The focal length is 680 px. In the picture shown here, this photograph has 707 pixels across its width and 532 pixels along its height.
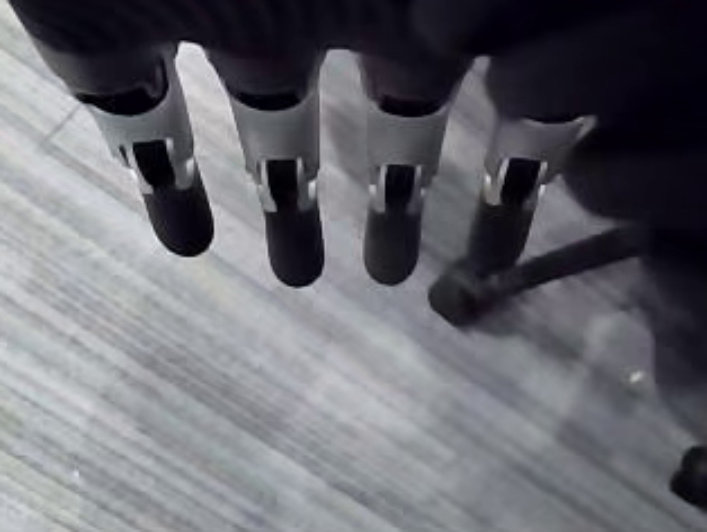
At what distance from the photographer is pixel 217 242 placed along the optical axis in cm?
62.4

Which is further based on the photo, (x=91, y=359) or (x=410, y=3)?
(x=91, y=359)

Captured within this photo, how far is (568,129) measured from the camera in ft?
0.361

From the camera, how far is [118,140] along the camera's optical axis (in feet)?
0.417

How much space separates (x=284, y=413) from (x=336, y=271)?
14.1 cm

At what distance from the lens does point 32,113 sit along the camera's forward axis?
0.621 meters

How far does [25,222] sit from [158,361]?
152mm

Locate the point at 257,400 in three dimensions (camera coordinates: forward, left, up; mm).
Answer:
(588, 82, -117)

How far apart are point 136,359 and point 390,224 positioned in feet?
1.476

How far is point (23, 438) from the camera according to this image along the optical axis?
0.538 m

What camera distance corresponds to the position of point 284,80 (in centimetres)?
9.5

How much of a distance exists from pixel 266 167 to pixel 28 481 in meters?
0.480

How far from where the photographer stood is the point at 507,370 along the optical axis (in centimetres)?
65.3

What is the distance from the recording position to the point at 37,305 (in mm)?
572

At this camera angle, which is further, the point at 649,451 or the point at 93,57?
the point at 649,451

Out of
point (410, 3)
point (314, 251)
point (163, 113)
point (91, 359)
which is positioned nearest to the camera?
point (410, 3)

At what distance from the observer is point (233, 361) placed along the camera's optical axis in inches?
23.36

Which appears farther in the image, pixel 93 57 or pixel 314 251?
pixel 314 251

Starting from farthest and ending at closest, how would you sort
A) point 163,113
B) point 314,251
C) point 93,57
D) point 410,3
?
point 314,251 → point 163,113 → point 93,57 → point 410,3

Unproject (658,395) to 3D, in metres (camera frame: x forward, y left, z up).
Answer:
(0.686, -0.325, -0.136)

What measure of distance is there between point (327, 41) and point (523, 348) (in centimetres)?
62.2

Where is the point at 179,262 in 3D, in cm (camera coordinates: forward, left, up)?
(60.9, 14.8, 0.0)

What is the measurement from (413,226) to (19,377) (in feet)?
1.562
